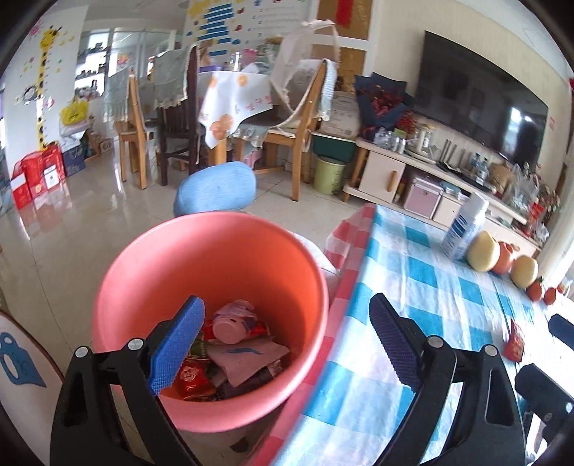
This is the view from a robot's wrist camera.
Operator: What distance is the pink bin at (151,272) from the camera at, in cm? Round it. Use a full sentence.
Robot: Along the camera's viewing axis, the pink bin at (151,272) is 22 cm out.
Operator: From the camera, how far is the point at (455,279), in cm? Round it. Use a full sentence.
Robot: The point at (455,279) sits 30 cm from the camera.
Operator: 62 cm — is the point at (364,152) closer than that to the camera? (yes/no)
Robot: No
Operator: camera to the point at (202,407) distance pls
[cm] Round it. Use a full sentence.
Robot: The camera is separated from the point at (202,407) by 9 cm.
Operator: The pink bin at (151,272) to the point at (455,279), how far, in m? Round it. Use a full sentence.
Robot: A string stretched from the pink bin at (151,272) to the point at (455,279) would measure 0.45 m.
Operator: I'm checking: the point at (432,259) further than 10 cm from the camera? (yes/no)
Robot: Yes
